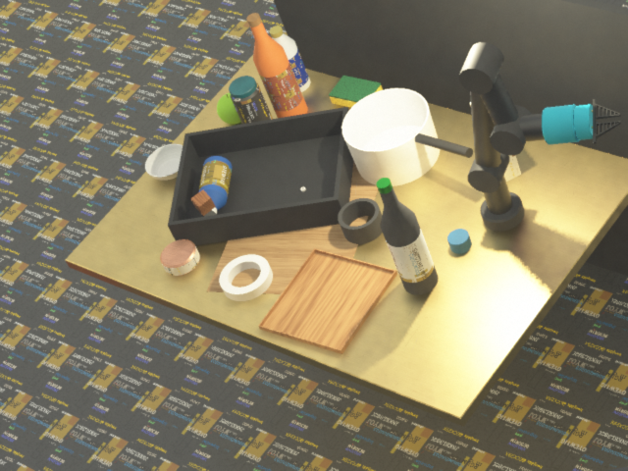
The camera sees the can located at 180,257 at a depth of 4.13m.
Of the pot located at 394,136 and the surface at 197,52, the one farther from the camera is the surface at 197,52.
The camera sees the surface at 238,345 at a depth of 4.80m.
From where the picture was taken, the surface at 257,293 is about 4.02m away.
Going straight from the surface at 238,345 to the pot located at 394,136 covers 0.84m.
Seen from the camera, the surface at 264,132 lies at a depth of 4.32m.
The distance between the lens and the surface at 318,316 is 3.93m.
From the can located at 180,257 to the surface at 318,316 it is 0.39m.
